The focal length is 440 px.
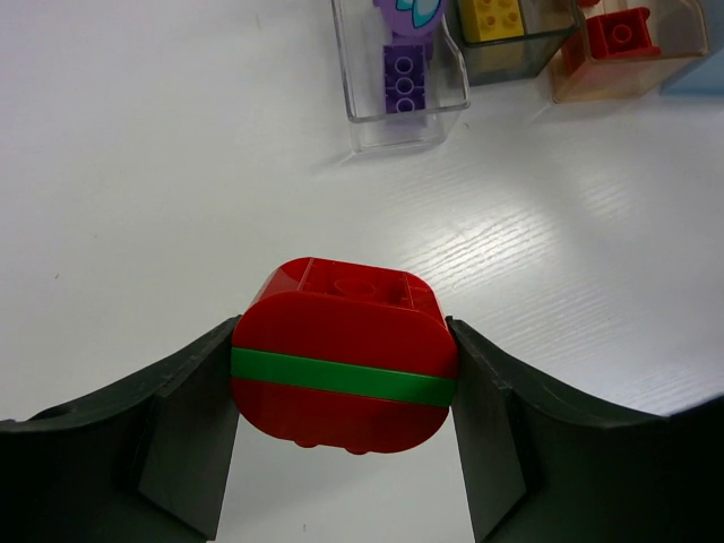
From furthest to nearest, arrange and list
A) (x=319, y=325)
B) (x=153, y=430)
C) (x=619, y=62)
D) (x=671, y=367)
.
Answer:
(x=671, y=367)
(x=619, y=62)
(x=319, y=325)
(x=153, y=430)

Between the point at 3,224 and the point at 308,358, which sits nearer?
the point at 308,358

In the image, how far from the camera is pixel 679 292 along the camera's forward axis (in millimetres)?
332

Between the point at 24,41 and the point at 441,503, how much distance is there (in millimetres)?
483

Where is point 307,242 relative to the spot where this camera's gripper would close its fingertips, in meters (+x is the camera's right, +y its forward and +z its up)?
(-0.038, 0.188, 0.041)

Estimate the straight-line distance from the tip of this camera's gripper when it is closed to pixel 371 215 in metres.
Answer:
0.20

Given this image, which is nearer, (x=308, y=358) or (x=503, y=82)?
(x=308, y=358)

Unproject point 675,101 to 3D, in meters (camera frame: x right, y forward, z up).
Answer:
(0.245, 0.347, 0.135)

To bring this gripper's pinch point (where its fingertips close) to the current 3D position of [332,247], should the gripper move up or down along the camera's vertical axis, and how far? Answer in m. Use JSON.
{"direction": "up", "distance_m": 0.037}

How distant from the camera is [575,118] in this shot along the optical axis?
346 mm

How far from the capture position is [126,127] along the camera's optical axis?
346mm

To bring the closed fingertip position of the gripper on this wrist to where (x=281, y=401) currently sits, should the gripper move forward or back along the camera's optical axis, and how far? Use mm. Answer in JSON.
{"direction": "back", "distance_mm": 25}

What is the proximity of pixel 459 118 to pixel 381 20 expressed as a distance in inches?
4.02

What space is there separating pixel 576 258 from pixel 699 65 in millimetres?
154

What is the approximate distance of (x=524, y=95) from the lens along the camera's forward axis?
1.143ft

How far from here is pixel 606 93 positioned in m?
0.34

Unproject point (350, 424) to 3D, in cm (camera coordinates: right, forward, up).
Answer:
(-0.5, 12.7, -4.4)

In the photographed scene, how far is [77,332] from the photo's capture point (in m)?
0.33

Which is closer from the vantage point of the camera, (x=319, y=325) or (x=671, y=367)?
(x=319, y=325)

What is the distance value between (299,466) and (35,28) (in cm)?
40.2

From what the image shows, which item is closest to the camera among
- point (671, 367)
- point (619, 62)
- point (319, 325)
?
point (319, 325)

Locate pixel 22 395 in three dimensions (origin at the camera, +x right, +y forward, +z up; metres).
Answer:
(-0.256, 0.327, -0.092)

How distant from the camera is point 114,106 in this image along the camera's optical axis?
348mm

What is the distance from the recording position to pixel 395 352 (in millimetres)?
119

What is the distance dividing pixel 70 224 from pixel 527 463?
37.5cm

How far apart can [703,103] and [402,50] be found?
0.798 ft

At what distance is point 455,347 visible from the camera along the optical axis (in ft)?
0.39
